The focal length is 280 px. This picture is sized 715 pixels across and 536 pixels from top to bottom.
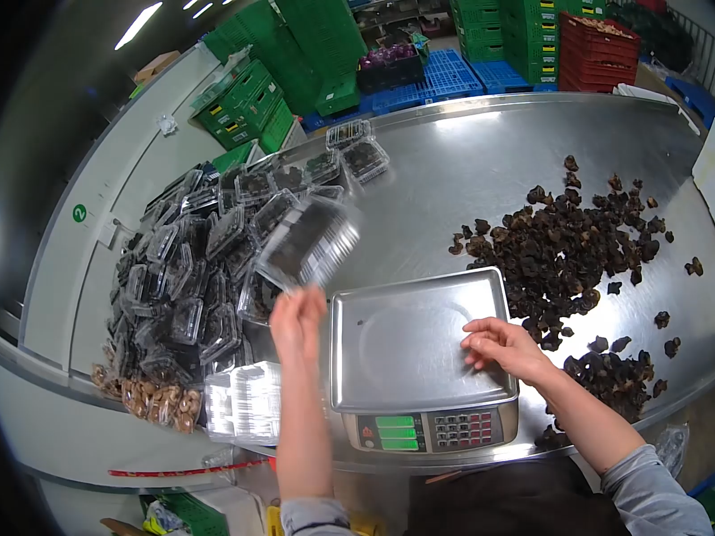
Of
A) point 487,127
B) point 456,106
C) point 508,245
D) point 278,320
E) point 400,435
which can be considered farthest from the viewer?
point 456,106

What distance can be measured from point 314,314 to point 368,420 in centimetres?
24.8

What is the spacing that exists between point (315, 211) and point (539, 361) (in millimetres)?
429

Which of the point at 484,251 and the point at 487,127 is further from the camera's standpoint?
the point at 487,127

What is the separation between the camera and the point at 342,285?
697 mm

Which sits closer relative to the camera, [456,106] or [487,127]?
[487,127]

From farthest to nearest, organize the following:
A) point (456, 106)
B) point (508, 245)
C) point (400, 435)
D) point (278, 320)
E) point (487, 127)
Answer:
point (456, 106)
point (487, 127)
point (508, 245)
point (400, 435)
point (278, 320)

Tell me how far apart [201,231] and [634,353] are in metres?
1.320

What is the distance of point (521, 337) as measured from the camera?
0.305 m

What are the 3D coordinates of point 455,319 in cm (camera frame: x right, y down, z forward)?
(17.4, 9.3, 46.3)

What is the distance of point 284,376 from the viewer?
0.353 m

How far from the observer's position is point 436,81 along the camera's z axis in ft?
7.582

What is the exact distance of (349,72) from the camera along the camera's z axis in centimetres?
237.6

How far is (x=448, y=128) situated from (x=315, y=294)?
2.617 feet

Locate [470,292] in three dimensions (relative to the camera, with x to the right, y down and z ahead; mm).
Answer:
(206, 45, 476)

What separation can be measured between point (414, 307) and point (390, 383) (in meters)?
0.149

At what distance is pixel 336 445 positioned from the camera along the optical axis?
631 mm

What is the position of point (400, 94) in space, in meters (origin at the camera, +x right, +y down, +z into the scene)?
(0.378, -1.755, 2.364)

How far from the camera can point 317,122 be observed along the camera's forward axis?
2762mm

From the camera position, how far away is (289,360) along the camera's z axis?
35.7 centimetres

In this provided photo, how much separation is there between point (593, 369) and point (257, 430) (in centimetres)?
73.0

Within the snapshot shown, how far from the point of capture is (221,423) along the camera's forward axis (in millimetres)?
544

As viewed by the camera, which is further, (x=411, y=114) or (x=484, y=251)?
(x=411, y=114)
